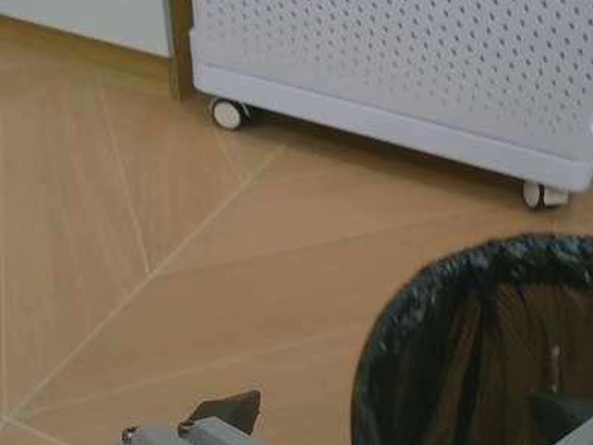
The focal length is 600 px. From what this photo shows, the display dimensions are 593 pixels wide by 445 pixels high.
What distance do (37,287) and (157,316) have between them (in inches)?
5.29

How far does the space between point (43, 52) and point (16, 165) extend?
1.126 feet

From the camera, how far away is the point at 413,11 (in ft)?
2.28

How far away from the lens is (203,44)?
0.85 meters

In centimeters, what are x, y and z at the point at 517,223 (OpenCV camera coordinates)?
(29.1, 0.1, 77.1)

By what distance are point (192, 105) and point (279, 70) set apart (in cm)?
21.5

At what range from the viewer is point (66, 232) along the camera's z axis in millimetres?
727

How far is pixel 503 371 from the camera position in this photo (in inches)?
13.11

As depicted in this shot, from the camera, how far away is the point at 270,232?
73.8 cm

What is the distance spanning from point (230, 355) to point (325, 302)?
0.12 m

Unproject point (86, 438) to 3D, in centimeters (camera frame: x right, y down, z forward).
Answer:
(-17.6, 18.2, 51.4)

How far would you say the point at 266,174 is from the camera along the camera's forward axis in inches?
32.93

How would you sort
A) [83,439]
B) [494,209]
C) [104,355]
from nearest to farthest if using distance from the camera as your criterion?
[83,439] < [104,355] < [494,209]

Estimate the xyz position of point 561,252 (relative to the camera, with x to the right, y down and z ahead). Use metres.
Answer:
(0.143, 0.016, 0.313)

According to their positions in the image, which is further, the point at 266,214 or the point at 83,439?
the point at 266,214

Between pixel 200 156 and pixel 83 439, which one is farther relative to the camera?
pixel 200 156

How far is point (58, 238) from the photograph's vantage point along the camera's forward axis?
2.361ft

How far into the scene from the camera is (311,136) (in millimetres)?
918

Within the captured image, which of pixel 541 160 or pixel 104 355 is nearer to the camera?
pixel 104 355

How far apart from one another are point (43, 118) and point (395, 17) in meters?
0.54

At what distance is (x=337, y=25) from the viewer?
0.74 meters

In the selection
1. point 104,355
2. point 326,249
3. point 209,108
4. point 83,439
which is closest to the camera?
point 83,439

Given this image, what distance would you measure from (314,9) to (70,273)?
415mm
